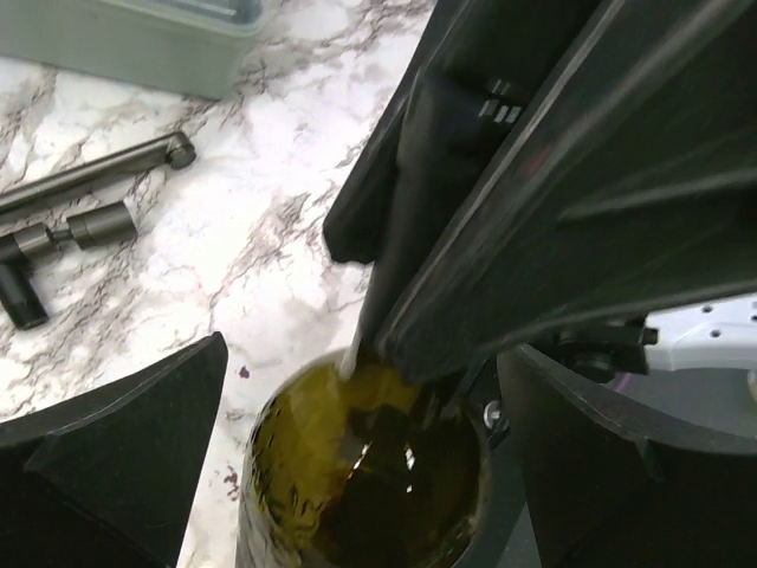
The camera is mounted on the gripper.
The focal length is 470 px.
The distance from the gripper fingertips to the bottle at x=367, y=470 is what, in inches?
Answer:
Roughly 1.8 in
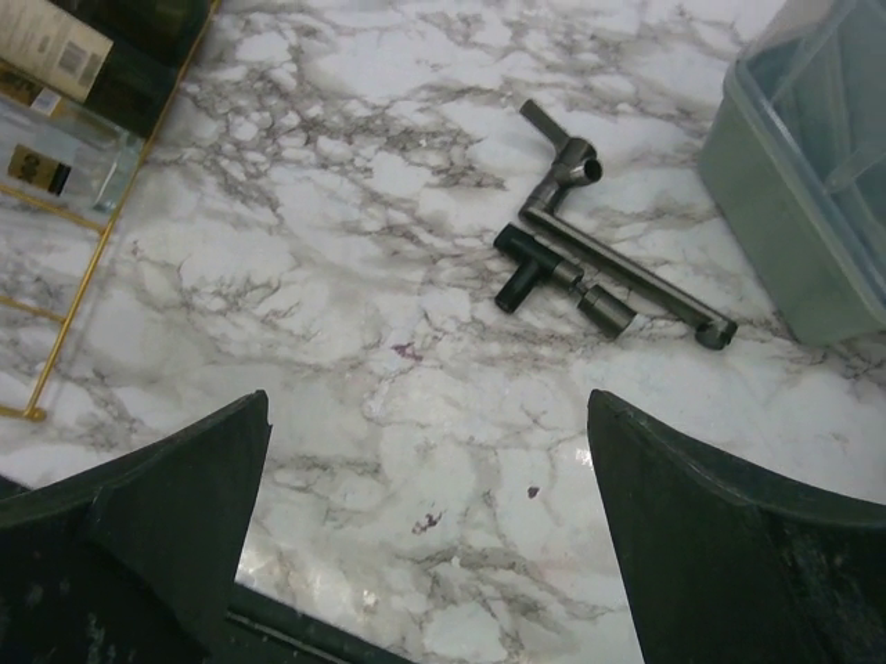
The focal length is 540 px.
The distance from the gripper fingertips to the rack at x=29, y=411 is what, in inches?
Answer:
Roughly 17.4 in
